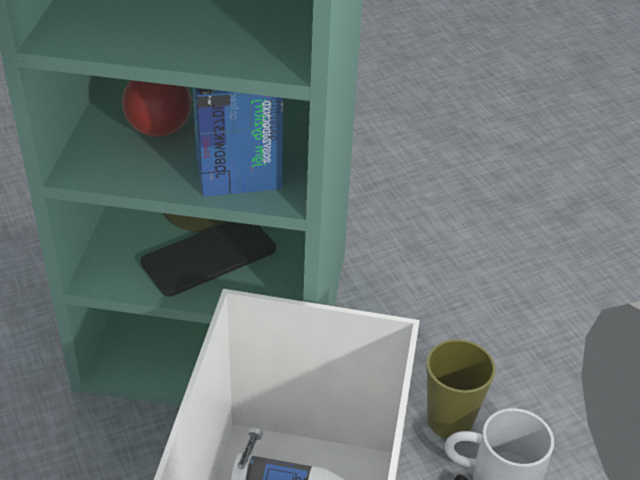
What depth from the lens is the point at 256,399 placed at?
1134mm

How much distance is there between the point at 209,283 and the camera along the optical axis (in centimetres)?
111.1

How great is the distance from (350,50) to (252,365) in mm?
350

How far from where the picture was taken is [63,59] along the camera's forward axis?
88.2 centimetres

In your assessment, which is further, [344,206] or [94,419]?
[344,206]

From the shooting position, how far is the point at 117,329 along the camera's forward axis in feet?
4.130

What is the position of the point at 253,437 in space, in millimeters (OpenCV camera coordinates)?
(-72, 212, 1095)

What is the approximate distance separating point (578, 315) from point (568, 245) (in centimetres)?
13.4

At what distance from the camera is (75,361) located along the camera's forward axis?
45.87 inches

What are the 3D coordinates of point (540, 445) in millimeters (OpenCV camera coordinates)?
(241, 225, 1114)

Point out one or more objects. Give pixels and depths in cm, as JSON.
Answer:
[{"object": "phone", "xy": [206, 256], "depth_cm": 113.0}, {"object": "box", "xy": [238, 141], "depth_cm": 94.7}]

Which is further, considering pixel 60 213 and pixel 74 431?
pixel 74 431

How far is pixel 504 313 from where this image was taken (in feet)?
4.334

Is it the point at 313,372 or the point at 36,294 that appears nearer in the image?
the point at 313,372

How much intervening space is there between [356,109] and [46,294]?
0.595 m

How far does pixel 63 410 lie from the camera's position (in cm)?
118.3

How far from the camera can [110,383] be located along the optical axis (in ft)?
3.926

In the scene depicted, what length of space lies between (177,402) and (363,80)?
72.8cm
